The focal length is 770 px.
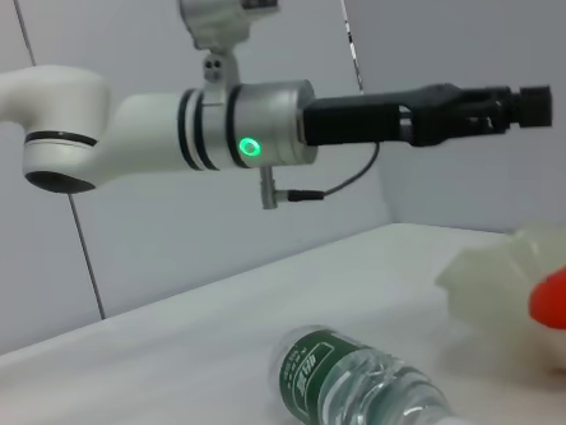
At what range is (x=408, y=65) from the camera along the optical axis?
923 mm

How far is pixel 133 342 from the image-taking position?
2.551 feet

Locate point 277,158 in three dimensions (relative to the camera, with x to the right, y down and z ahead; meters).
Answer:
(-0.004, -0.037, 0.525)

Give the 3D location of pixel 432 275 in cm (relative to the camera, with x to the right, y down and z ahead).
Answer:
(14.9, 6.2, 77.4)

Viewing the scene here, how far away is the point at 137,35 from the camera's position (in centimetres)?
90.2

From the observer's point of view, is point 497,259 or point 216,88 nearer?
point 216,88

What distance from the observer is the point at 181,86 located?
3.040ft

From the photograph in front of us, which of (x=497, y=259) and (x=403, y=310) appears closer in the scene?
(x=497, y=259)

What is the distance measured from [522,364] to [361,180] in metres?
0.530

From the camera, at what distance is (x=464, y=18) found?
818 millimetres

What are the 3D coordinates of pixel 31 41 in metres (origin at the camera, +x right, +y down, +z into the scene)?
(-0.282, -0.192, 0.860)

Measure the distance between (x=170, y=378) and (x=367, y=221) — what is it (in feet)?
1.495

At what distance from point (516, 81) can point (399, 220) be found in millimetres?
306

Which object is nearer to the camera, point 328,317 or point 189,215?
point 328,317

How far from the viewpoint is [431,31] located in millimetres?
869

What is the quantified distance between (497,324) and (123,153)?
279 mm

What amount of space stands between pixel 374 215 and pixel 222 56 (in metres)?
0.557

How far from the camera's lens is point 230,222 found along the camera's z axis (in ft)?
3.155

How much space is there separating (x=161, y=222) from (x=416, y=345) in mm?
420

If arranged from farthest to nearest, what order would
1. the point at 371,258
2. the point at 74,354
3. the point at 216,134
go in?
the point at 371,258 > the point at 74,354 > the point at 216,134

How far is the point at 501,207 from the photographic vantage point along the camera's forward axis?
0.856 meters

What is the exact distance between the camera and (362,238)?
39.54 inches

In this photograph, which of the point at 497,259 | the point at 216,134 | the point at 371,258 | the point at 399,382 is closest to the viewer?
the point at 399,382
